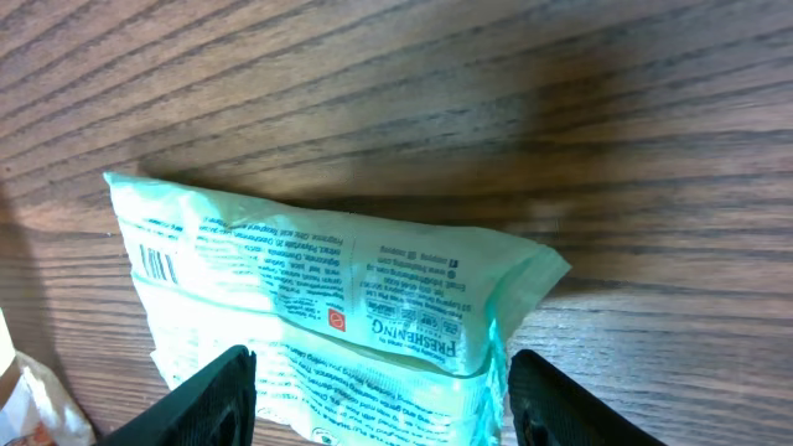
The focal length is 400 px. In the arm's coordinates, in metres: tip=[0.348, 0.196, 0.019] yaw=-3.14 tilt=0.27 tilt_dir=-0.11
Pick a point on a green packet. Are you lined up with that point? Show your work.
Green packet: pixel (414, 290)
Spot straight below the gripper: (391, 368)
Offset right in the image ≈ 0.004 m
Offset up in the image ≈ 0.021 m
Image right, in the arm's axes = (cos(yaw), sin(yaw)) = (cos(-3.14), sin(-3.14)) = (-1.000, -0.002)
Image up, in the arm's axes = (-sin(yaw), cos(yaw)) = (0.002, -1.000)
Move = offset right * image right + offset up * image up = 0.004 * (-1.000, -0.002) + 0.021 * (0.002, -1.000) = (-0.004, -0.021) m
Target = tip + move = (0.348, 0.196) + (-0.004, -0.021) = (0.344, 0.175) m
Distance to move = sqrt((-0.004)^2 + (-0.021)^2) = 0.021 m
Lined up (within 0.02 m)? 0.021 >= 0.02, so no
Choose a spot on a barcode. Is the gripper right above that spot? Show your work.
Barcode: pixel (157, 270)
Spot straight below the gripper: (391, 368)
Offset right in the image ≈ -0.077 m
Offset up in the image ≈ 0.008 m
Image right, in the arm's axes = (cos(yaw), sin(yaw)) = (cos(-3.14), sin(-3.14)) = (-1.000, -0.002)
Image up, in the arm's axes = (-sin(yaw), cos(yaw)) = (0.002, -1.000)
Move = offset right * image right + offset up * image up = -0.077 * (-1.000, -0.002) + 0.008 * (0.002, -1.000) = (0.077, -0.008) m
Target = tip + move = (0.348, 0.196) + (0.077, -0.008) = (0.425, 0.188) m
Distance to move = sqrt(0.077^2 + (-0.008)^2) = 0.077 m
Lined up (within 0.02 m)? 0.077 >= 0.02, so no
